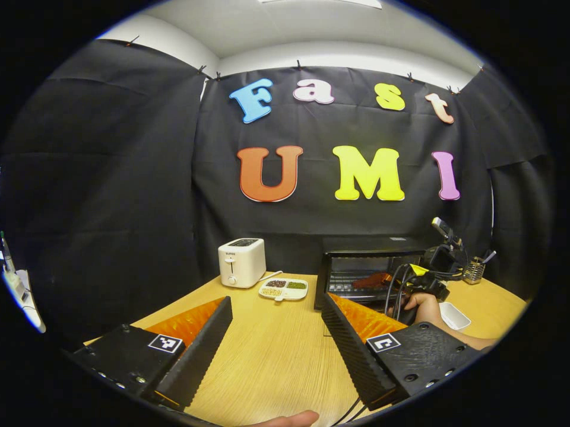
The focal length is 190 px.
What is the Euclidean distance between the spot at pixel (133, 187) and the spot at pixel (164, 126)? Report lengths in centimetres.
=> about 34.7 centimetres
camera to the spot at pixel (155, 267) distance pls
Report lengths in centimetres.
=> about 61.9 centimetres
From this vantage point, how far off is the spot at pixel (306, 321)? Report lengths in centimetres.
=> about 39.6 centimetres
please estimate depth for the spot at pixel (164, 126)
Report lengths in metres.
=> about 0.638 metres
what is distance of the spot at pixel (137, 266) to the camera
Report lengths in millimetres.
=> about 548 millimetres
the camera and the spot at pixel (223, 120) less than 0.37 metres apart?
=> no
